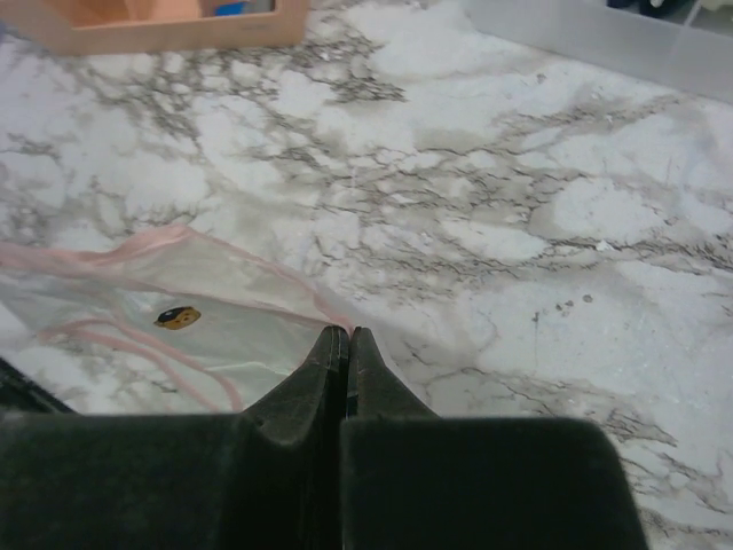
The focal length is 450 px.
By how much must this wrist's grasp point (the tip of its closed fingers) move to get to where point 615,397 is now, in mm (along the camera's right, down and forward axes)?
(165, 57, 139)

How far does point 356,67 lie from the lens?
0.384m

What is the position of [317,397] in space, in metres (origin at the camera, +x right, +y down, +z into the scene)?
(-0.010, 0.023, 0.085)

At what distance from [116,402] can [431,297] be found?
12.46 inches

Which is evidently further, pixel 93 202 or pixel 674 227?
pixel 93 202

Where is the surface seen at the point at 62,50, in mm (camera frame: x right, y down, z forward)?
(-349, -257, 502)

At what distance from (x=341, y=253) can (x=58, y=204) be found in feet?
1.127

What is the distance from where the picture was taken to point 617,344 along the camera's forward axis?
11.49 inches

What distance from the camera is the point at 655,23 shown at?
0.265m

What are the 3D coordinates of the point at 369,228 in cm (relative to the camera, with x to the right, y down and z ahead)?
(-0.1, -4.0, 36.0)

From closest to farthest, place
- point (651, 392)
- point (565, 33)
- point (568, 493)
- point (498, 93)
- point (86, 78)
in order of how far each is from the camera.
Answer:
point (568, 493) < point (651, 392) < point (565, 33) < point (498, 93) < point (86, 78)

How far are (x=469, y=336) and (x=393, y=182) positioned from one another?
13.4cm

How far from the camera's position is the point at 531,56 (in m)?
0.336

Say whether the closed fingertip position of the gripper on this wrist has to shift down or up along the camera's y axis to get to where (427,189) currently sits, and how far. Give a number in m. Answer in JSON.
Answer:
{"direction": "up", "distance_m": 0.088}

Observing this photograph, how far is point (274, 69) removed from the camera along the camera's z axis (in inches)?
16.27

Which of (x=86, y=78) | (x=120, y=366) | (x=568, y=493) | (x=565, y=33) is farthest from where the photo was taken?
(x=86, y=78)

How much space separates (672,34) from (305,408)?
31.8 cm

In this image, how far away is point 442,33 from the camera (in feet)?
1.189

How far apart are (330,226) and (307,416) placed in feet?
1.002

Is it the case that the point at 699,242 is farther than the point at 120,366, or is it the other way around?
the point at 120,366

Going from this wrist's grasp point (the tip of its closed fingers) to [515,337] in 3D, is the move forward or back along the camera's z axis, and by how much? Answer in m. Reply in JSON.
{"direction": "forward", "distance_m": 0.164}

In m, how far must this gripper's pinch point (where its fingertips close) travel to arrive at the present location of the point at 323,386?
0.058

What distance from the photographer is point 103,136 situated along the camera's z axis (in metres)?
0.475

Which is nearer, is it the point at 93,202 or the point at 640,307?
the point at 640,307

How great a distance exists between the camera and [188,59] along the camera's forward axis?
45.0 cm

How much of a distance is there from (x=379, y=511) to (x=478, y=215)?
32.1 cm

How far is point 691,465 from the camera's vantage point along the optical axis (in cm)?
27.0
